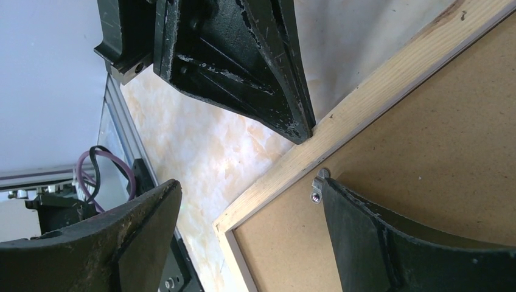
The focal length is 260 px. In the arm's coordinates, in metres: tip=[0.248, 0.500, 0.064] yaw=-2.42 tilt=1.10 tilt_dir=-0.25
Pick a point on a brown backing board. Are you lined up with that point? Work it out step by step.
Brown backing board: at (429, 162)
Where the gripper would land if lowered vertically: (280, 179)
Offset right in the picture ≈ 0.078 m
Offset up in the picture ≈ 0.016 m
Picture right, in the arm's axes = (cos(yaw), sin(yaw)) = (cos(-2.42), sin(-2.42)) = (-0.751, -0.661)
Picture up, in the arm's axes = (-sin(yaw), cos(yaw)) = (0.661, -0.751)
Move = offset right × picture right + offset up × picture up = 0.078 × (-0.751, -0.661) + 0.016 × (0.661, -0.751) = (-0.048, -0.064) m
Goal = tip + move = (0.248, 0.500) + (-0.048, -0.064) = (0.200, 0.436) m
Distance to move = √((-0.048)² + (-0.064)²) = 0.080 m
Lined up (within 0.02 m)? 0.080 ≥ 0.02, so no
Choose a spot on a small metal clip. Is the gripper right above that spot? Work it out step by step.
Small metal clip: at (323, 173)
Where the gripper would land if lowered vertically: (280, 179)
Offset right in the picture ≈ 0.025 m
Offset up in the picture ≈ 0.006 m
Picture right, in the arm's axes = (cos(yaw), sin(yaw)) = (cos(-2.42), sin(-2.42)) = (-0.751, -0.661)
Picture up, in the arm's axes = (-sin(yaw), cos(yaw)) = (0.661, -0.751)
Move = offset right × picture right + offset up × picture up = 0.025 × (-0.751, -0.661) + 0.006 × (0.661, -0.751) = (-0.015, -0.021) m
Goal = tip + move = (0.248, 0.500) + (-0.015, -0.021) = (0.233, 0.479) m
Distance to move = √((-0.015)² + (-0.021)²) = 0.026 m
Lined up (within 0.02 m)? 0.026 ≥ 0.02, so no
